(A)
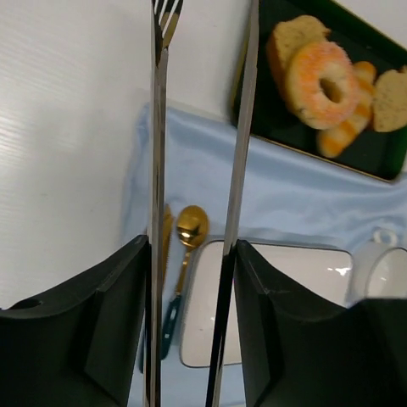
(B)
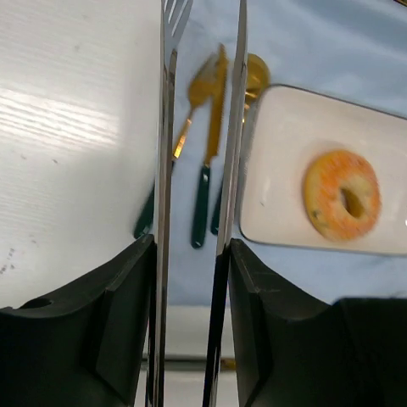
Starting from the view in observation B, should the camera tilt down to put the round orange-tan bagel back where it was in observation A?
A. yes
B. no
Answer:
A.
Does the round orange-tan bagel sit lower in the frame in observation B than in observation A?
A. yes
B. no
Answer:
A.
